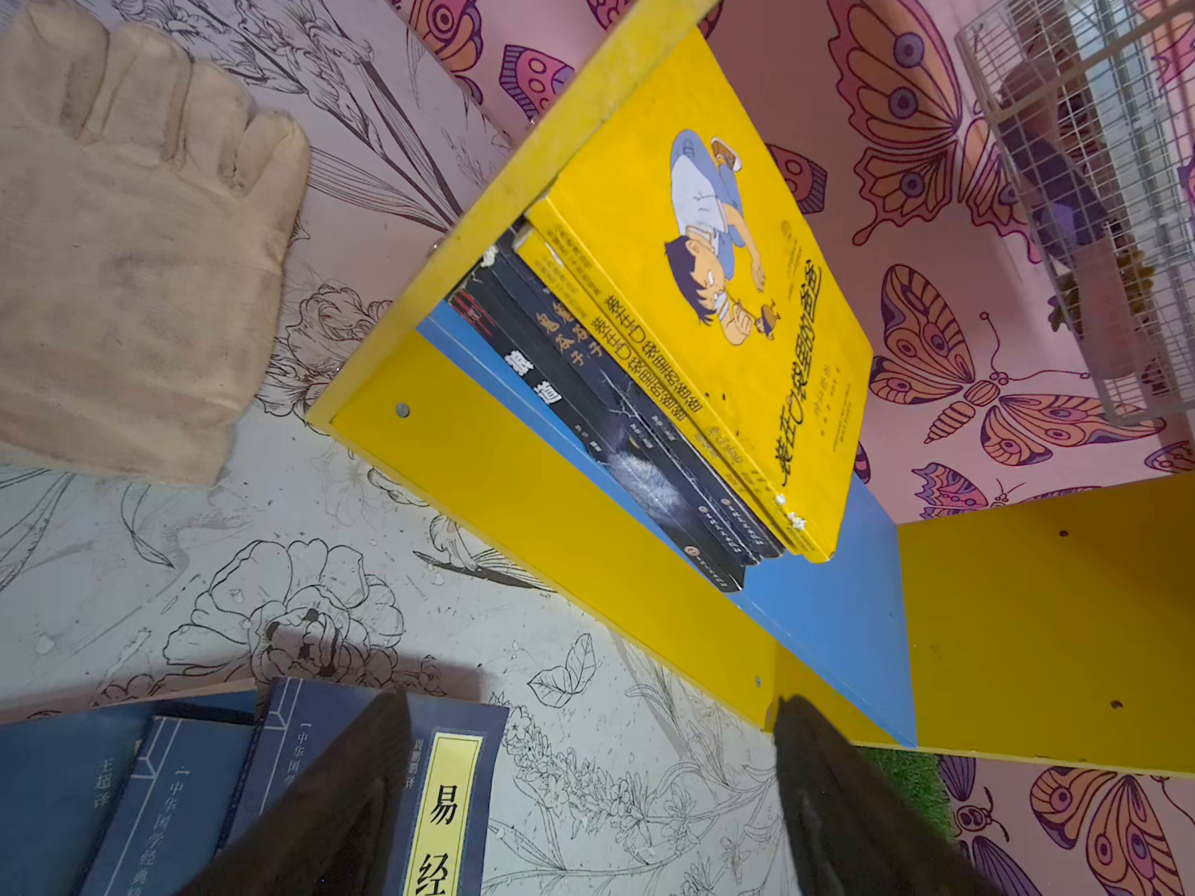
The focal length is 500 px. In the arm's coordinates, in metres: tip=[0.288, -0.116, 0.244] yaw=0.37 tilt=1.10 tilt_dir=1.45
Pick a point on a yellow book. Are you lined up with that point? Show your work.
Yellow book: pixel (671, 219)
Spot straight below the gripper: (276, 707)
Gap right in the picture: about 0.054 m
Gap up in the picture: about 0.168 m
Picture right, in the arm's axes = (cos(yaw), sin(yaw)) = (cos(0.37), sin(0.37)) = (0.932, 0.362)
Picture up, in the arm's axes = (-sin(yaw), cos(yaw)) = (-0.362, 0.932)
Move = gap right * picture right + gap up * picture up = 0.054 * (0.932, 0.362) + 0.168 * (-0.362, 0.932) = (-0.010, 0.176) m
Goal = tip + move = (0.288, -0.116) + (-0.010, 0.176) = (0.278, 0.060) m
Distance to move = sqrt((-0.010)^2 + 0.176^2) = 0.176 m
Lined up (within 0.02 m)? 0.176 >= 0.02, so no
